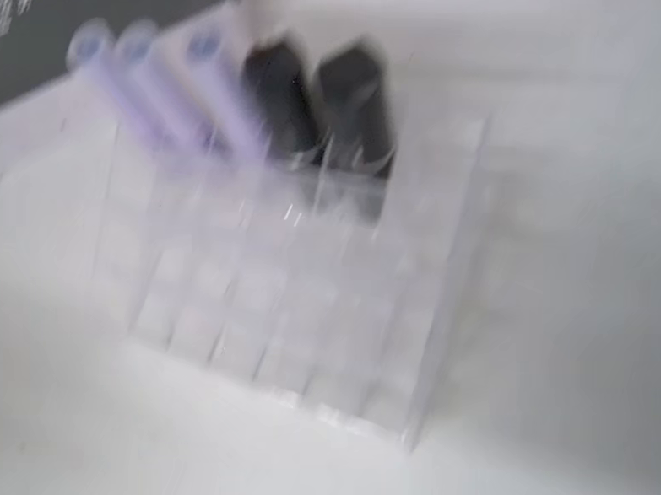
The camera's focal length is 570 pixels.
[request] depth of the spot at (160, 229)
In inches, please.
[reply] In camera coordinates, the spot at (160, 229) has a depth of 11.5in.
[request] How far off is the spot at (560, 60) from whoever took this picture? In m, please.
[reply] From the viewpoint of this photo, the spot at (560, 60) is 0.283m away.
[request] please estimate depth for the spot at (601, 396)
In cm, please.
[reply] From the viewpoint of this photo, the spot at (601, 396) is 22.8cm away.
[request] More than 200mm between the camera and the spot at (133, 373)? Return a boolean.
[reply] true
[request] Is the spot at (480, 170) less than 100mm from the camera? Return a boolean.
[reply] false
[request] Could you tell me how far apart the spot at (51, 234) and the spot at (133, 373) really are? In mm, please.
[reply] As the crow flies, the spot at (51, 234) to the spot at (133, 373) is 103mm.
